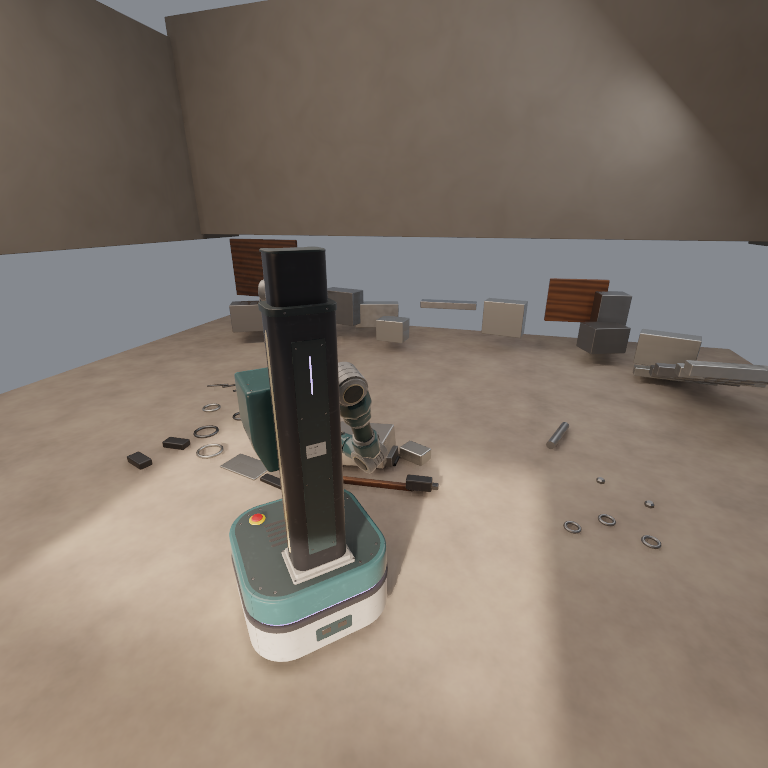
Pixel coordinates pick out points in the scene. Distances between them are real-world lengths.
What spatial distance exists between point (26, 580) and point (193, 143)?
158.30 inches

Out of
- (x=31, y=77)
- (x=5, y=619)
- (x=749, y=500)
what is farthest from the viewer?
(x=31, y=77)

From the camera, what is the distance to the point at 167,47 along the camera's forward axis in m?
3.681

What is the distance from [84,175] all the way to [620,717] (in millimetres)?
4228

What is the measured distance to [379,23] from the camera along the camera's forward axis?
10.509 ft

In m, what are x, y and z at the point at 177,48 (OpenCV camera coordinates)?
(-1.847, -3.000, 3.711)

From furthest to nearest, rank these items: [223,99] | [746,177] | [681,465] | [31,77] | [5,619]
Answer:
[223,99], [746,177], [31,77], [681,465], [5,619]

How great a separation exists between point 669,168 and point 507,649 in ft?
11.256

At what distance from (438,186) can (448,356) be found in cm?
144.0

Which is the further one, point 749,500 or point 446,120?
point 446,120

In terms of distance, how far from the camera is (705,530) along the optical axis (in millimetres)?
1540

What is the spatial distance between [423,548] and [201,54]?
448.9 cm

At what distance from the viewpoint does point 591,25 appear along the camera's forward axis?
9.356 ft

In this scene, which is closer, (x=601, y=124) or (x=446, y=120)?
(x=601, y=124)

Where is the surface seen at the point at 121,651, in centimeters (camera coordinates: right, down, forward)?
(-70.6, 71.9, 111.6)

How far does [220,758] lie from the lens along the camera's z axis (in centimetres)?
89.6

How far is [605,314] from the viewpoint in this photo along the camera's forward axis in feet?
10.648

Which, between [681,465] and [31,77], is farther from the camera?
[31,77]

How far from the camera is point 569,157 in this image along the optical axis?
3.159 m

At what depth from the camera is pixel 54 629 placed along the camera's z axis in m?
1.176

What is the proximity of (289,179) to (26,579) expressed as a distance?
3.567 metres

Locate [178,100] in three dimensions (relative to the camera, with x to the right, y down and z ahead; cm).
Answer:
(-191.0, -263.5, 385.8)

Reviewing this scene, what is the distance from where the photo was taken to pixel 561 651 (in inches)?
43.87
